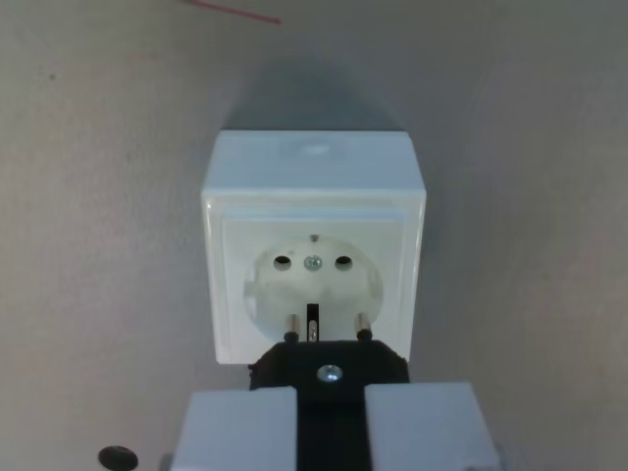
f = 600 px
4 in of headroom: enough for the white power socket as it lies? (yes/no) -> yes
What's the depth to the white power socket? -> 6.3 in
